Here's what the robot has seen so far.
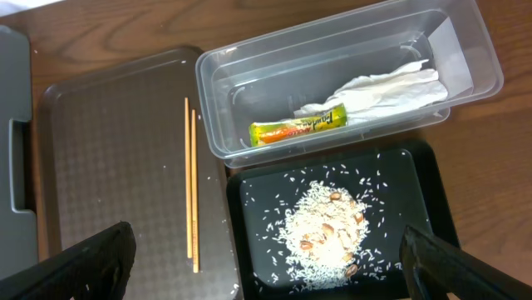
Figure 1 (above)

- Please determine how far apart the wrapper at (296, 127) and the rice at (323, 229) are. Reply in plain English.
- Best guess: 14.3 centimetres.
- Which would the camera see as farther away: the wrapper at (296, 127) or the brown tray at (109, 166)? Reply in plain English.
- The brown tray is deeper.
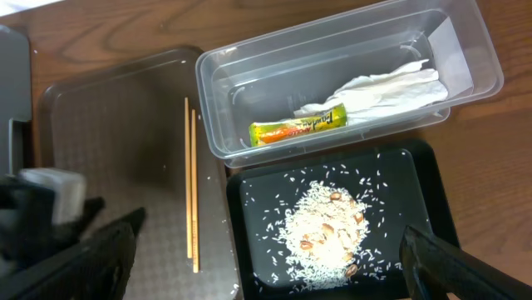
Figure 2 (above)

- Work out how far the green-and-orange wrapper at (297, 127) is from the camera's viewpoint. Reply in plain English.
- Around 36.5 centimetres.
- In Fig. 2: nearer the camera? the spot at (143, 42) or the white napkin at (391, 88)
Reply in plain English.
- The white napkin at (391, 88), it seems.
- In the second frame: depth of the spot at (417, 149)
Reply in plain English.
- Somewhere near 36.2 centimetres.
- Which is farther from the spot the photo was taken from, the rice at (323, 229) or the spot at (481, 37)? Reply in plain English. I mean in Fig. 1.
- It's the rice at (323, 229).
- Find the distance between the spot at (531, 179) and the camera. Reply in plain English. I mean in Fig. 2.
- Its depth is about 34.8 centimetres.
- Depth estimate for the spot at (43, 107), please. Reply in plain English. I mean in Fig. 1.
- The spot at (43, 107) sits about 45.7 centimetres away.
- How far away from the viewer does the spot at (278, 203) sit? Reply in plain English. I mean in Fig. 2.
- Around 38.4 centimetres.
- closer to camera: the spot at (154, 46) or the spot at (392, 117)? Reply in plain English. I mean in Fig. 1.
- The spot at (392, 117) is closer to the camera.
